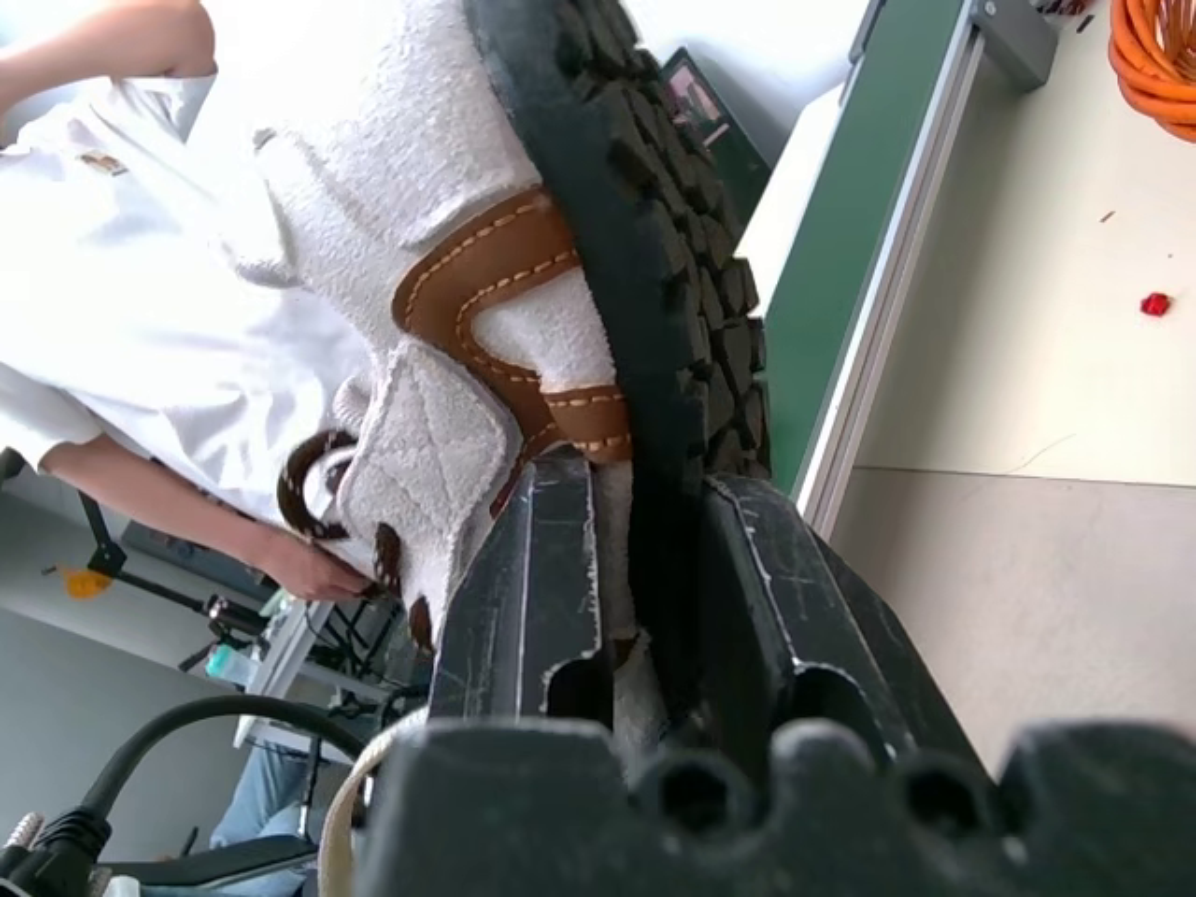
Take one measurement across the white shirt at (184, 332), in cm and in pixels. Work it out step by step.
Real span ≈ 43.4 cm
Endpoints: (184, 81), (184, 475)
Apparent span = 475 − 81 = 394 px
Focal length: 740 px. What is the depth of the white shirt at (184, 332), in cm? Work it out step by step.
Distance from the camera = focal length × real span / apparent span = 740 × 43.4 / 394 = 81.5 cm
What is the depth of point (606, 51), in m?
0.079
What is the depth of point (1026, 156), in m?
0.401
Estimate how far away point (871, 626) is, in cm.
6.8
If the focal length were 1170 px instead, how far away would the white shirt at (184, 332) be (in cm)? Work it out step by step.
Distance from the camera = focal length × real span / apparent span = 1170 × 43.4 / 394 = 128.9 cm
